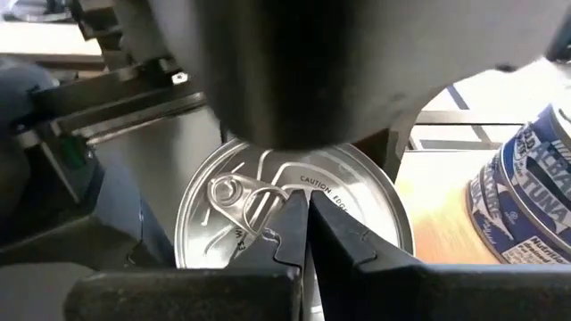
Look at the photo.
In this picture, how far from the camera is the surface at <276, 173>?
A: 13 centimetres B: 6 centimetres
A

Which object lies further away from the lens, the surface at <288, 210> or the surface at <268, 249>?
A: the surface at <288, 210> B: the surface at <268, 249>
A

Depth order question: does the surface at <525, 269> come after the surface at <293, 213> going away from the camera?
A: No B: Yes
A

depth of the surface at <269, 233>
A: 16 centimetres B: 74 centimetres C: 7 centimetres D: 34 centimetres
C

is the surface at <351, 293> closer than 2 centimetres to the camera
A: No B: Yes
A

Distance, the surface at <288, 210> to the surface at <276, 173>?
A: 4 centimetres B: 7 centimetres C: 19 centimetres D: 12 centimetres
A

